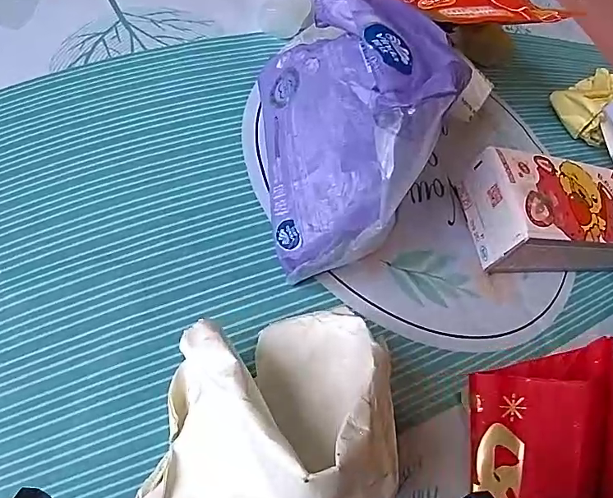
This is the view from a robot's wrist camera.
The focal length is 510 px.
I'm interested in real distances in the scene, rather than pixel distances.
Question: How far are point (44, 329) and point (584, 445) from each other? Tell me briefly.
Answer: approx 20.5cm

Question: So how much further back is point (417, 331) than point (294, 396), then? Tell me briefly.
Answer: Around 5.5cm, I think.

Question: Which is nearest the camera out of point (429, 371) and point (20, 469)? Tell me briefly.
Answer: Point (20, 469) is closer to the camera.

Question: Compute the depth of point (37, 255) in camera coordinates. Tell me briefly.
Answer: 19.0cm.

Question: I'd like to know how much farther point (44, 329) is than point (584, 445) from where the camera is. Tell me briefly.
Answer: Point (44, 329) is 3.2cm farther back.

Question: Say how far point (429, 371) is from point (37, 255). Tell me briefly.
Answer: 17.6cm or so.

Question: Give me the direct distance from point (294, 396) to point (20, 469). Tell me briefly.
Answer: approx 10.6cm

